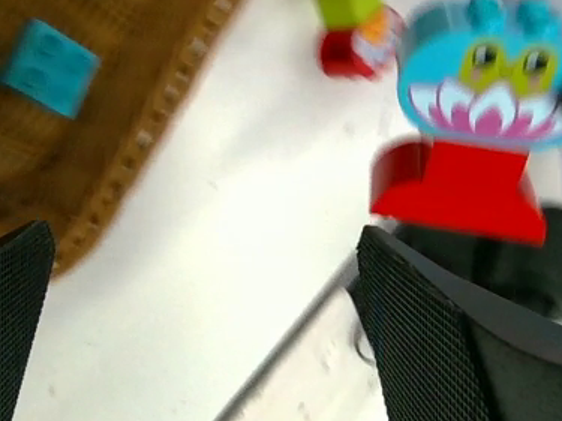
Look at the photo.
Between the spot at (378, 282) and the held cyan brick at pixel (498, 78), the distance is 81 millimetres.
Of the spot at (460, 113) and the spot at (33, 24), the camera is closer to the spot at (460, 113).
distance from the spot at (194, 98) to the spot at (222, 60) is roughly 32 millimetres
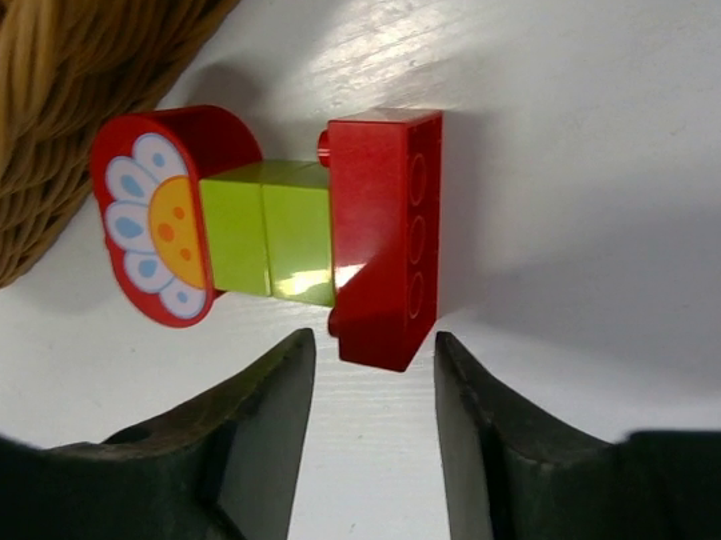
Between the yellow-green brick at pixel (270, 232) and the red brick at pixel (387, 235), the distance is 32 millimetres.
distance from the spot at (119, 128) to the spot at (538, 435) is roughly 127 millimetres
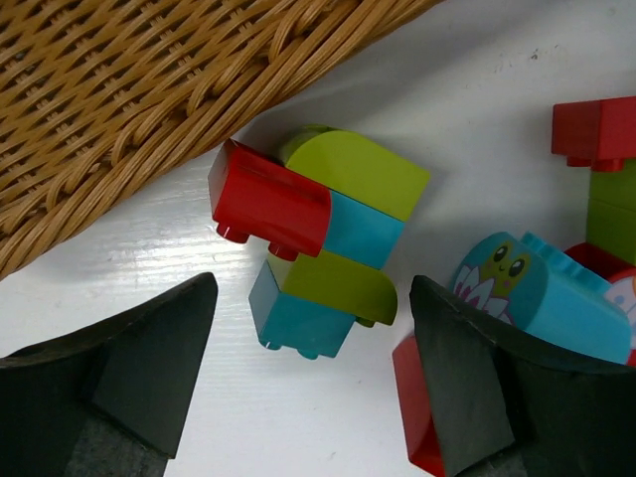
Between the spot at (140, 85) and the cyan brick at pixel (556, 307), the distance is 166 millimetres.
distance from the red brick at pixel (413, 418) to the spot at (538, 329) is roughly 57 millimetres
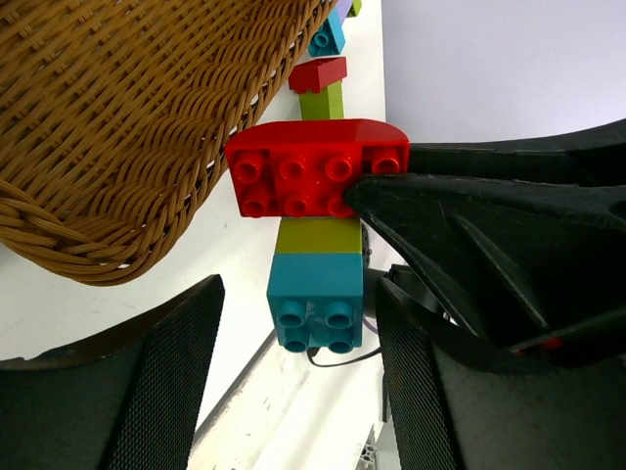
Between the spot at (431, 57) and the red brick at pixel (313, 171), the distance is 538 millimetres.
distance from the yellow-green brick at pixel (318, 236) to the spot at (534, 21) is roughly 542 millimetres
